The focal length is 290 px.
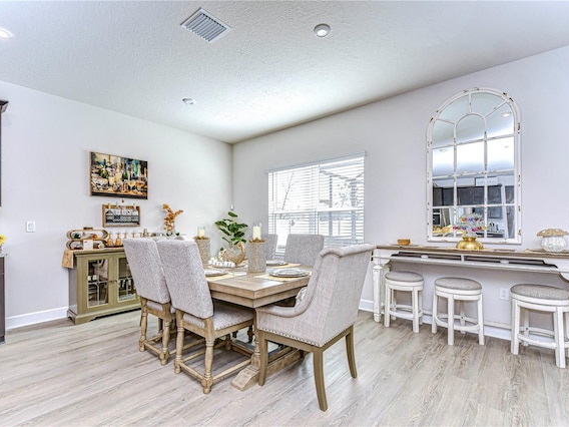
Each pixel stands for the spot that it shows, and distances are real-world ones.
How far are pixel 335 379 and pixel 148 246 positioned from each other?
5.70 ft

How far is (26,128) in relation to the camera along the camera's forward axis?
3.39 m

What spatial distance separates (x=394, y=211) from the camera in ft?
11.9

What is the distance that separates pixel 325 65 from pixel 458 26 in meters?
1.14

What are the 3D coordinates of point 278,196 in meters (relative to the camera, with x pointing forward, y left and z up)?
(4.99, 0.09, 0.28)

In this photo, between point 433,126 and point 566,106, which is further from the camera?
point 433,126

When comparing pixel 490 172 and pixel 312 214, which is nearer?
pixel 490 172

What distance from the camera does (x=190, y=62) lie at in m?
2.86

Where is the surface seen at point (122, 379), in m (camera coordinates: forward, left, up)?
(2.17, 1.20, -1.23)

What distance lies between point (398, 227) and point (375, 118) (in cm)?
143

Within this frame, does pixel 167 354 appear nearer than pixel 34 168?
Yes

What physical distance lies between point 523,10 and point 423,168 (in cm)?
159

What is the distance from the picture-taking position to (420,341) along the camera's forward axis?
9.32 feet

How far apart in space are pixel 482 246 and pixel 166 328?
120 inches

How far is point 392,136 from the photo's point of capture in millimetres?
3650

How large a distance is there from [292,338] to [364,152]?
9.04 feet

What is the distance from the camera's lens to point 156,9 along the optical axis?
214 cm

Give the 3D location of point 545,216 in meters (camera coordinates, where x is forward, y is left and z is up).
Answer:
(2.70, -2.42, -0.02)

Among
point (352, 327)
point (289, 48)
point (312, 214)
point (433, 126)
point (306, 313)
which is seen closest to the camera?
point (306, 313)

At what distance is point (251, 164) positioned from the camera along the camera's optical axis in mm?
5379

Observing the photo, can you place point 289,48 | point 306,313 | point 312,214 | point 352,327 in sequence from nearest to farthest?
point 306,313, point 352,327, point 289,48, point 312,214

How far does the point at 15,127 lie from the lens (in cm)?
332

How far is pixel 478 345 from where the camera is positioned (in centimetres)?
273
